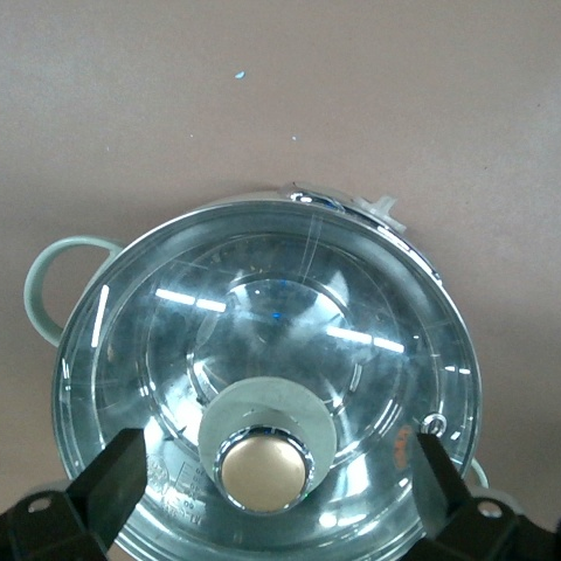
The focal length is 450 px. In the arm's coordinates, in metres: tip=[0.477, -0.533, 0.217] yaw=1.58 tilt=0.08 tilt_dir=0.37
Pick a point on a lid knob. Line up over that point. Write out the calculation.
Lid knob: at (263, 468)
Spot straight below the gripper: (283, 400)
Gap right in the picture ≈ -0.009 m
Gap up in the picture ≈ -0.023 m
Picture right, in the arm's axes = (cos(yaw), sin(yaw)) = (cos(1.58), sin(1.58)) = (-0.009, 1.000)
Picture up, in the arm's axes = (-sin(yaw), cos(yaw)) = (-1.000, -0.009)
Move = gap right × picture right + gap up × picture up = -0.009 × (-0.009, 1.000) + (-0.023) × (-1.000, -0.009) = (0.023, -0.009) m
New position = tip + move = (0.477, -0.533) + (0.023, -0.009) = (0.500, -0.542) m
Distance to move = √(0.023² + (-0.009)²) = 0.025 m
Lined up to begin with (within 0.02 m)? 0.025 ≥ 0.02, so no
